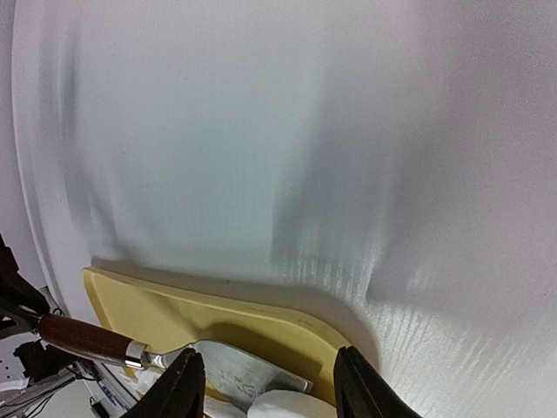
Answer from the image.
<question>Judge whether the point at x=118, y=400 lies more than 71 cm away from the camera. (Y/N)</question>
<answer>N</answer>
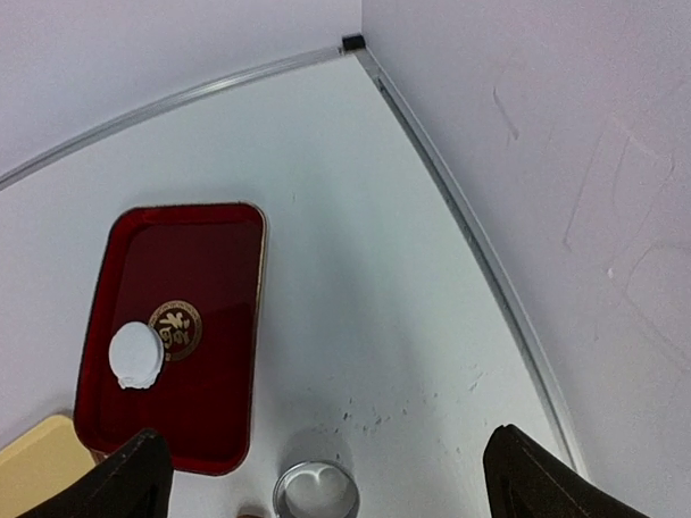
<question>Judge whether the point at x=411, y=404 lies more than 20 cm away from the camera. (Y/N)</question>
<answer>Y</answer>
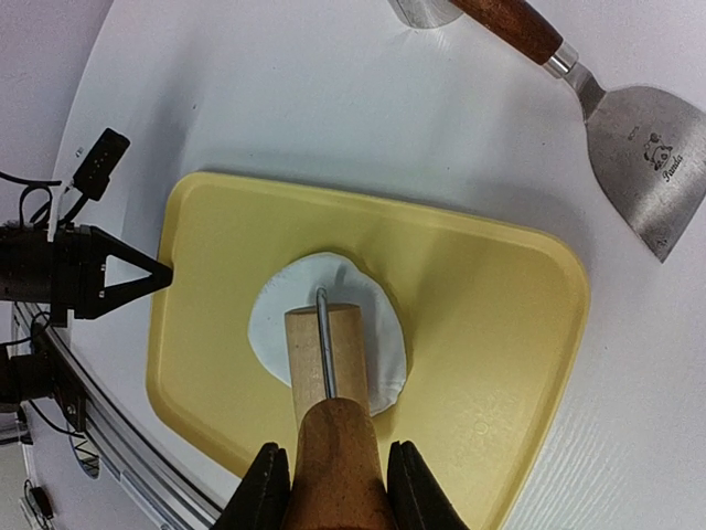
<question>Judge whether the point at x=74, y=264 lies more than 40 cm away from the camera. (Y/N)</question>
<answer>N</answer>
